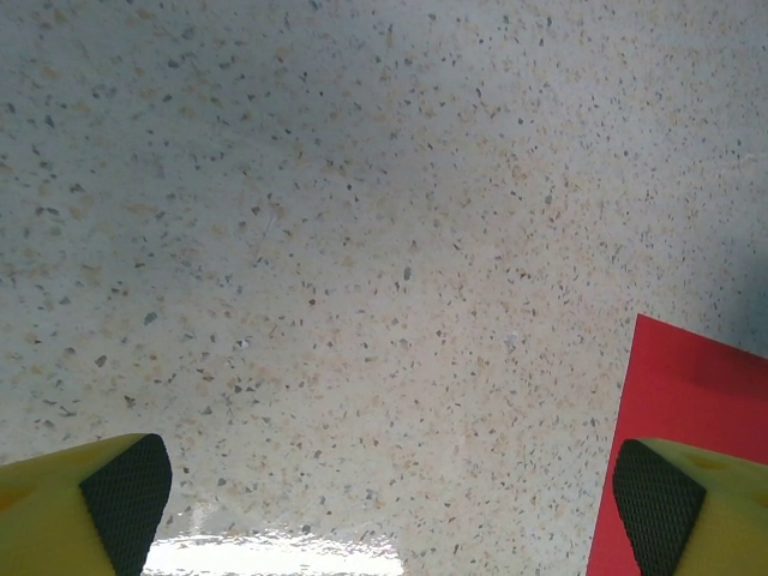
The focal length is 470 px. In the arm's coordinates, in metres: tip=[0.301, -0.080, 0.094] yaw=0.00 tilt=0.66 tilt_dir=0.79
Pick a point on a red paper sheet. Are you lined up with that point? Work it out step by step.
Red paper sheet: at (694, 390)
Spot straight below the gripper: (278, 378)
Offset right in the image ≈ 0.254 m
Offset up in the image ≈ -0.032 m
Image right, in the arm's axes = (cos(yaw), sin(yaw)) = (cos(0.00), sin(0.00)) = (1.000, 0.000)
Image up, in the arm's axes = (-sin(yaw), cos(yaw)) = (0.000, 1.000)
Move = offset right × image right + offset up × image up = 0.254 × (1.000, 0.000) + (-0.032) × (0.000, 1.000) = (0.254, -0.032) m
Goal = tip + move = (0.301, -0.080) + (0.254, -0.032) = (0.555, -0.112) m
Length of the move = √(0.254² + (-0.032)²) = 0.256 m
Lined up (within 0.02 m)? 0.256 ≥ 0.02, so no
